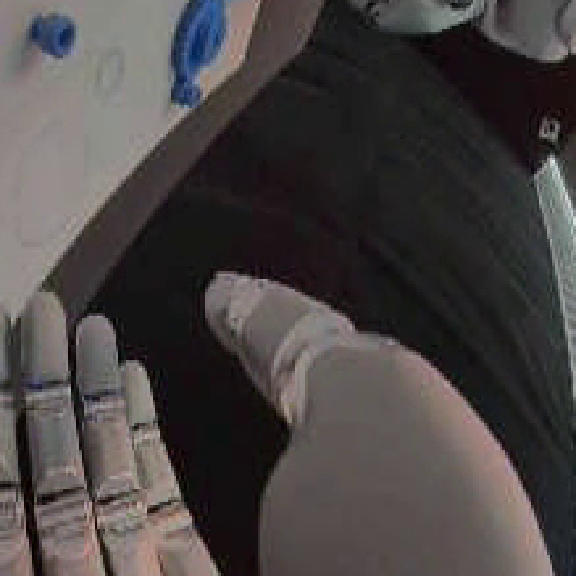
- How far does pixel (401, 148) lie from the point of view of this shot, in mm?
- It's roughly 1441 mm from the lens.
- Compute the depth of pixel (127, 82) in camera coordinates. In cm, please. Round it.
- Pixel (127, 82) sits about 22 cm away.
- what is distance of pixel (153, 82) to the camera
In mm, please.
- It's roughly 250 mm from the lens.
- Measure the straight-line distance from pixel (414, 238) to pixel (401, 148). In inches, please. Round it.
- 15 in or so.
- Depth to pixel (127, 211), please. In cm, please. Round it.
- It's 33 cm away.
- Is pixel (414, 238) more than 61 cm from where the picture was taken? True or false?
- True
